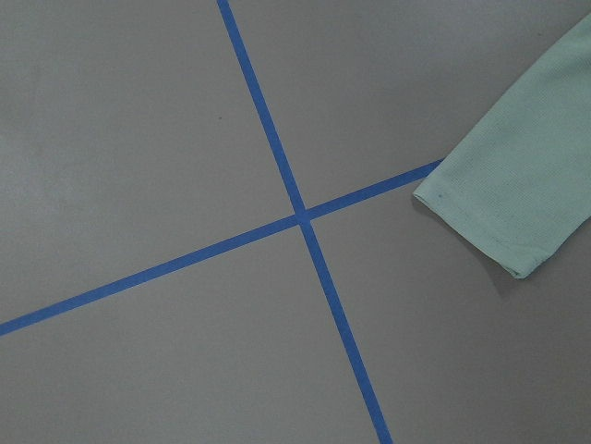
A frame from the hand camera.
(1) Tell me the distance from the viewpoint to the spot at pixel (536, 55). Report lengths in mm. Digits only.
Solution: 381
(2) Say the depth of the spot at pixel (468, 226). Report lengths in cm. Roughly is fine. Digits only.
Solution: 36
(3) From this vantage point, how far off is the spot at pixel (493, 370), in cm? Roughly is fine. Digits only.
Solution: 35
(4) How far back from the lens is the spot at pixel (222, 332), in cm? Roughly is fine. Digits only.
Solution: 37
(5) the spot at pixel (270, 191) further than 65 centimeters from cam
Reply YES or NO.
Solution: NO
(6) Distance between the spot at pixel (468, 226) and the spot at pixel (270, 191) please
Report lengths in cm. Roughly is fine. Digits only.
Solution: 17
